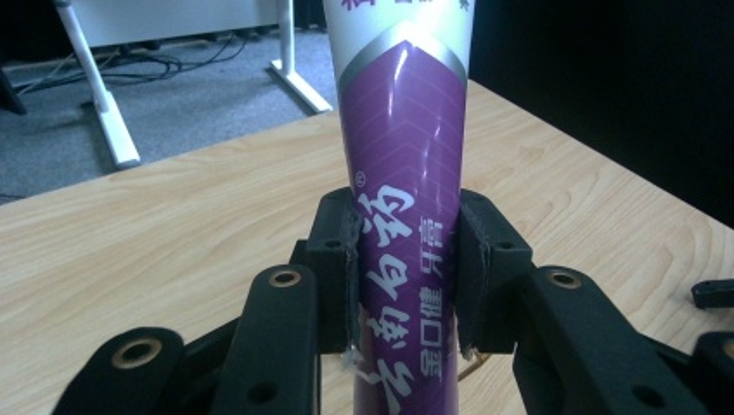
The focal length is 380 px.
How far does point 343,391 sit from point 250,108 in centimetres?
147.9

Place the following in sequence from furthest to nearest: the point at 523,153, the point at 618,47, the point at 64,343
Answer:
1. the point at 618,47
2. the point at 523,153
3. the point at 64,343

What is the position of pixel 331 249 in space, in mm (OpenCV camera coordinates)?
(-7, 9, 77)

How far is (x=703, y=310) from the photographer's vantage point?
0.301 meters

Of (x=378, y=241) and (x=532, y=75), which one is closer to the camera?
(x=378, y=241)

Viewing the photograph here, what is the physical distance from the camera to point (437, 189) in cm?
8.7

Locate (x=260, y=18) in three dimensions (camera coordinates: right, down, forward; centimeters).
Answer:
(-42.1, -76.1, 150.0)

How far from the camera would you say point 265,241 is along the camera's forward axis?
0.304 metres

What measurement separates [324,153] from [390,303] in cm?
32.1

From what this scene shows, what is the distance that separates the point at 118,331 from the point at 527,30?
1.365 meters

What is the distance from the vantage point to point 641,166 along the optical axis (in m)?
1.055

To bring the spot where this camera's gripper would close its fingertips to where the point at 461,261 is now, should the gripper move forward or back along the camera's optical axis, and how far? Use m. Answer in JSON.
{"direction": "back", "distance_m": 0.022}

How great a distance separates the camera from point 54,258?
0.271 m

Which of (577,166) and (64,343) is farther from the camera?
(577,166)

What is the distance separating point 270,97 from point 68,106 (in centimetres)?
75.6

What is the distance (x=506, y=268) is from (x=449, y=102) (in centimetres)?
3.9

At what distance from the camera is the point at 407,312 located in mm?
88

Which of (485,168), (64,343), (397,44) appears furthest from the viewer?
(485,168)

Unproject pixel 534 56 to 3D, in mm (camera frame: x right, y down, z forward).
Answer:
(555, -497, 1225)

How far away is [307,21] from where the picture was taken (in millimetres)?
2157

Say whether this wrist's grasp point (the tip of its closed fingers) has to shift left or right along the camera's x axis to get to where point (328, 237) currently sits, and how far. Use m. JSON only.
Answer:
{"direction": "left", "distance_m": 0.019}

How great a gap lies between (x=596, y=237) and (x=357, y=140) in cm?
33.9

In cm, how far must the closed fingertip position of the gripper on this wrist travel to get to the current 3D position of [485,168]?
32.0

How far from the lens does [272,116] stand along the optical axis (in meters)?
1.512

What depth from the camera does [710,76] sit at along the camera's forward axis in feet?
2.875

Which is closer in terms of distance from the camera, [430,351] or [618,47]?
[430,351]

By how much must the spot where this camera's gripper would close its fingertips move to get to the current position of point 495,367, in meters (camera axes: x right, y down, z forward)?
(0.077, 0.101, 0.138)
